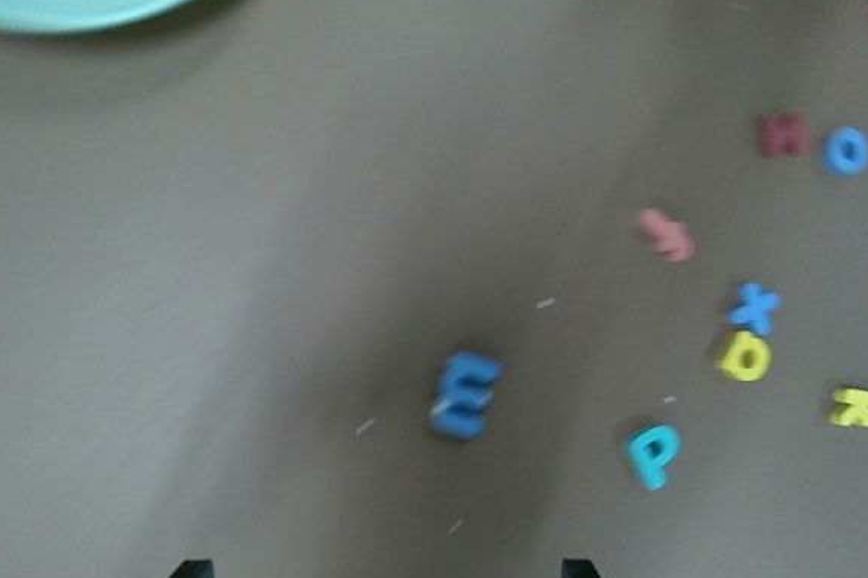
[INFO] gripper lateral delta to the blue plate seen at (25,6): Left 15cm.
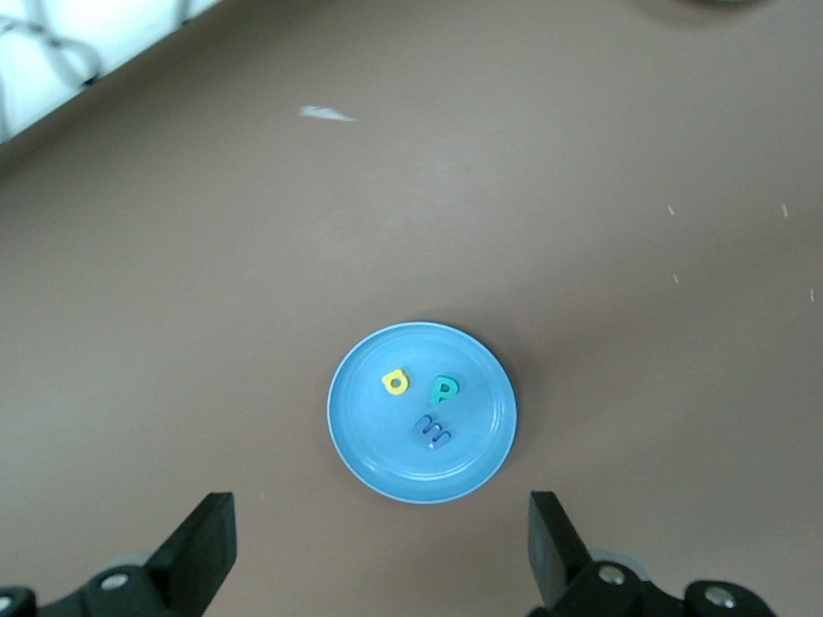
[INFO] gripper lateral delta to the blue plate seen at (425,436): Right 2cm.
